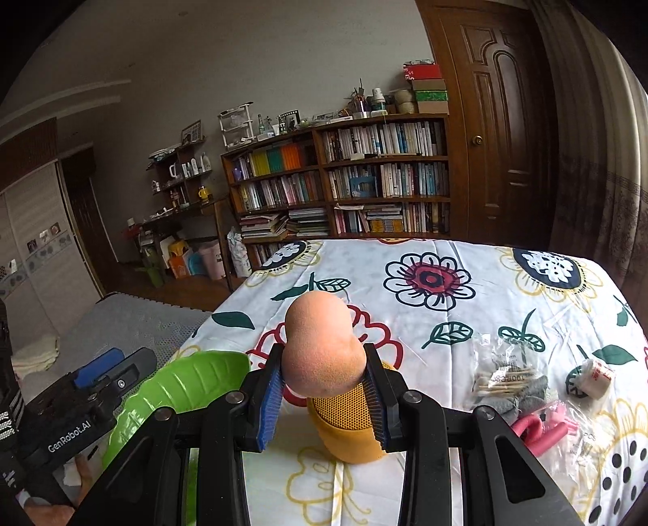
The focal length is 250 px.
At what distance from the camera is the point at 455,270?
14.92 inches

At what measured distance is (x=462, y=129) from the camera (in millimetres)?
1168

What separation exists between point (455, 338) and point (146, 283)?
3297 millimetres

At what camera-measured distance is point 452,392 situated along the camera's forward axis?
213mm

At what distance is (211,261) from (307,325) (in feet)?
7.466

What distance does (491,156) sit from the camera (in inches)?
46.98

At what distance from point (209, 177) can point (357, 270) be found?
2.189 m

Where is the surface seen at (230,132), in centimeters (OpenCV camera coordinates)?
(-73.7, -117.3, 155.9)

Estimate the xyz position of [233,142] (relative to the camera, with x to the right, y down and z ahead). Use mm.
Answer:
(-709, -1098, 1601)

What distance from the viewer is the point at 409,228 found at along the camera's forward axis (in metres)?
1.529

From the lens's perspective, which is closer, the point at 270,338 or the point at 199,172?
the point at 270,338

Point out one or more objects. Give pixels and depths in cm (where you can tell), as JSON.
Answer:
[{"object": "small wrapped roll", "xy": [595, 374]}, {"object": "mustard-yellow speaker", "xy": [348, 425], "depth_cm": 13.6}, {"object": "plate", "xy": [182, 389], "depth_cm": 25.4}, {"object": "floral tablecloth", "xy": [425, 283], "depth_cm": 36.7}, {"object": "orange gourd-shaped sponge", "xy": [322, 350], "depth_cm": 9.9}]

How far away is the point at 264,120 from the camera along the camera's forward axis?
1.550 metres

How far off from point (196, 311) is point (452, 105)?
1860 mm

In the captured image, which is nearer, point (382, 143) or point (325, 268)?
point (325, 268)

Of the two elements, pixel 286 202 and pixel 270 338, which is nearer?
pixel 270 338

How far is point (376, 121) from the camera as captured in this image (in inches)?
47.98

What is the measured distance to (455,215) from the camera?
4.439 feet
